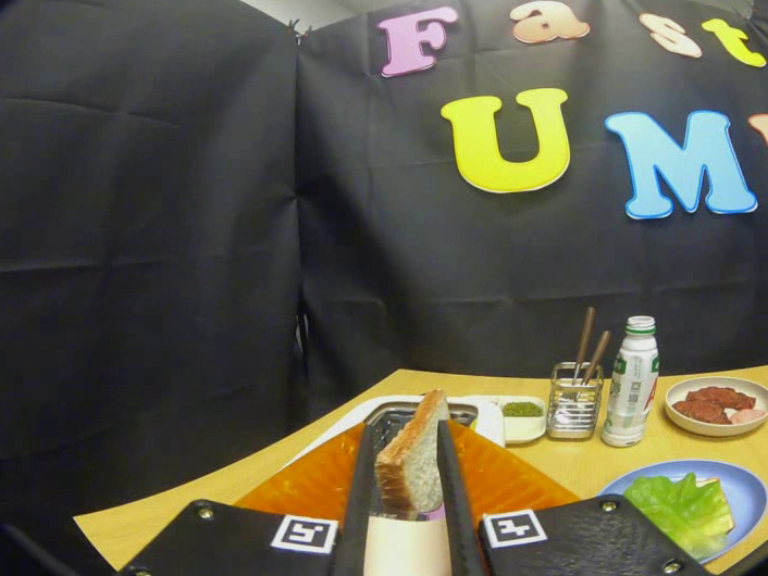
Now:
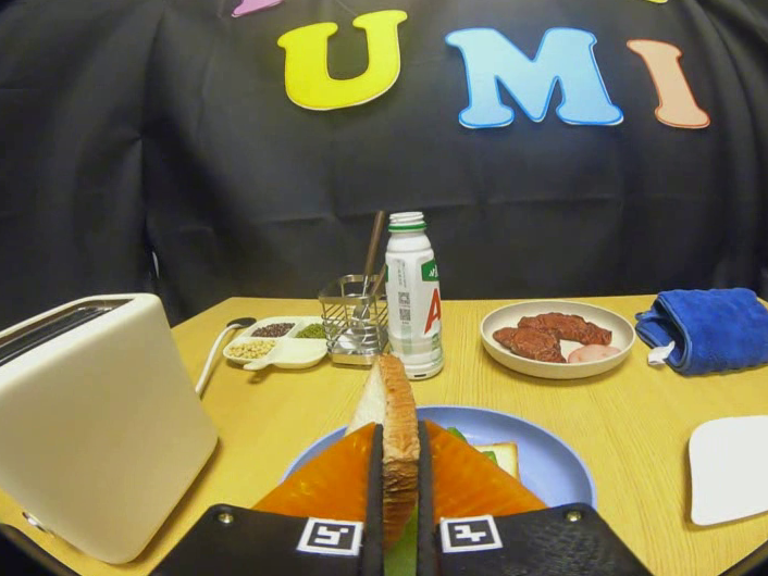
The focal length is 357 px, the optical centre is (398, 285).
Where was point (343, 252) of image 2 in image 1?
[520, 335]
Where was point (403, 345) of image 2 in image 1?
[624, 420]
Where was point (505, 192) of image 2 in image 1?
[666, 279]
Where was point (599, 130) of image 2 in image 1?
[739, 217]
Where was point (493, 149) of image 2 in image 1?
[654, 239]
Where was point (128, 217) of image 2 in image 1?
[286, 280]
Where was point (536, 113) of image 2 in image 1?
[690, 204]
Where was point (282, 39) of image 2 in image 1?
[445, 110]
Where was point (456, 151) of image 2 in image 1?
[622, 240]
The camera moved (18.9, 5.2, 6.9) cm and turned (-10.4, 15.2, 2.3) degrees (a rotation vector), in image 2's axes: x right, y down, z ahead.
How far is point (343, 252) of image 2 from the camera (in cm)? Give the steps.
Match in image 1: (520, 335)
Lens distortion: too large to triangulate
Estimated depth: about 76.8 cm
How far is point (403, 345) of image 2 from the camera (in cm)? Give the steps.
Match in image 1: (624, 420)
Lens distortion: too large to triangulate
Estimated depth: about 39.2 cm
